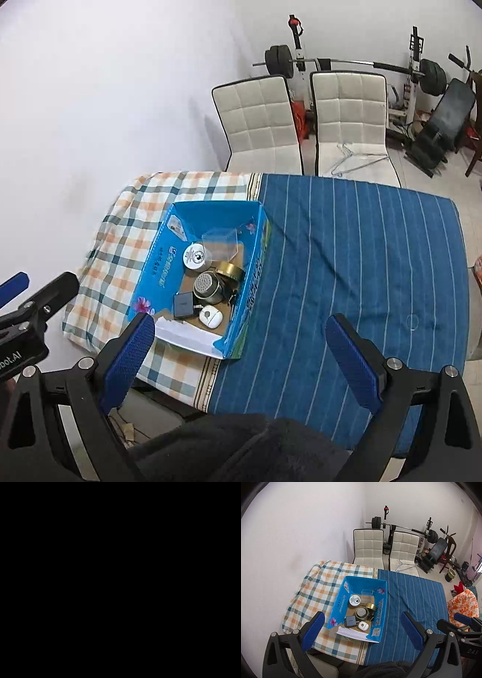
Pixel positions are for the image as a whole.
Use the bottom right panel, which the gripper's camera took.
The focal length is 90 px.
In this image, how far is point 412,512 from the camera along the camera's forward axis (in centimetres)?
143.5

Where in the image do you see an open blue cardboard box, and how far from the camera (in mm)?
(339, 601), 498 mm

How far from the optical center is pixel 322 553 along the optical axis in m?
0.810

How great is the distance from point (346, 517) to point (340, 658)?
1.535 m

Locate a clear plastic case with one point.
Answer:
[367, 594]

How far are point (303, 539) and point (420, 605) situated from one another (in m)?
0.976

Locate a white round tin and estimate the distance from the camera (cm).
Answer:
(355, 600), 54.8 cm

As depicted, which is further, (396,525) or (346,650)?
(396,525)

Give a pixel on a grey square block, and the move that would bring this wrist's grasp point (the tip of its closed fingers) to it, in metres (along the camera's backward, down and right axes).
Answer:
(350, 621), offset (-0.353, 0.170, -0.064)

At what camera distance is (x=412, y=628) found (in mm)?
78

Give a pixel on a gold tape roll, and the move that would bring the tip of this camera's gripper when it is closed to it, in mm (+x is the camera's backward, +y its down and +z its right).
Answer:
(371, 606), offset (-376, 91, 52)

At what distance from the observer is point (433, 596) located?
22.33 inches

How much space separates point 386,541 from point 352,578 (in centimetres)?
206.5

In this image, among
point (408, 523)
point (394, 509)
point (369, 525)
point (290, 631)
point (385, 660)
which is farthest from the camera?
point (369, 525)

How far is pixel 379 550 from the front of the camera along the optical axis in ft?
4.074

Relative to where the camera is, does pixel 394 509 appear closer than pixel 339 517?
No

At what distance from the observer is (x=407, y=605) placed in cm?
54.9

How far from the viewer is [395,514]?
5.268 feet

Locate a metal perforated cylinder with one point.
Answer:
(362, 613)

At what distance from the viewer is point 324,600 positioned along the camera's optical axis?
60.1cm

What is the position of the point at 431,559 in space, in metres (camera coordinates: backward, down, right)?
(-1.492, -0.530, 1.465)

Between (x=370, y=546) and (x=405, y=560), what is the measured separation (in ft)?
1.885

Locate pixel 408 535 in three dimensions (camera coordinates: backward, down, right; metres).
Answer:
(-1.008, -0.664, 0.634)
